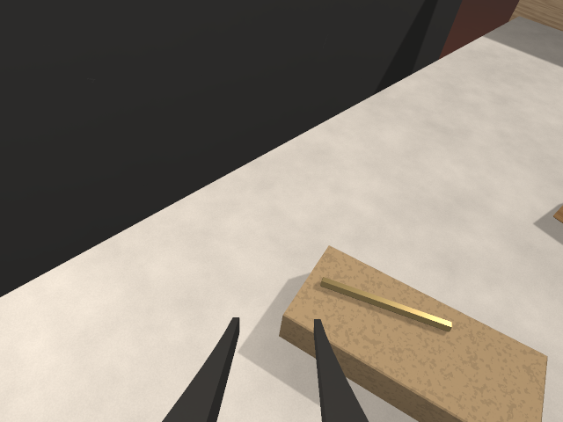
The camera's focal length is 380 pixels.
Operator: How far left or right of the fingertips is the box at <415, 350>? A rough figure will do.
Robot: right 7 centimeters
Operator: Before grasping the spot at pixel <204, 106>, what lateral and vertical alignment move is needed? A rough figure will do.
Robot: left 9 centimeters, up 10 centimeters
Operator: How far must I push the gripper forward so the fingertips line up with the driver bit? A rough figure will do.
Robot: approx. 5 centimeters
